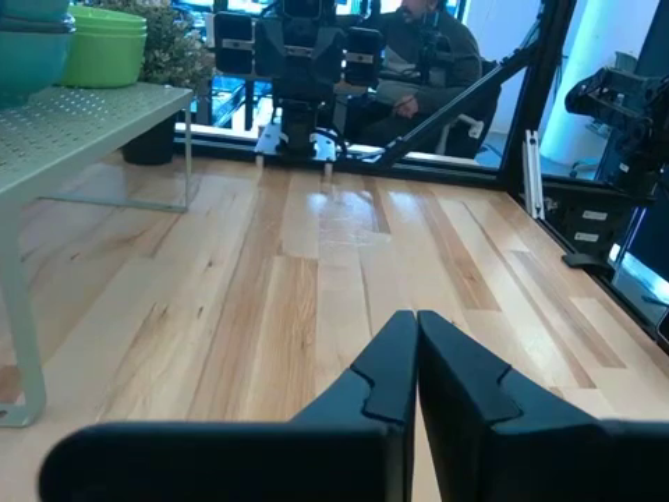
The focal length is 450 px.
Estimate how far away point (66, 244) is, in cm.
41.5
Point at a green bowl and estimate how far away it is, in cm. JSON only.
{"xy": [105, 60], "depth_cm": 39.1}
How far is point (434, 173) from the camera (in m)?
0.752
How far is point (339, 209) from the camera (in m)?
0.592
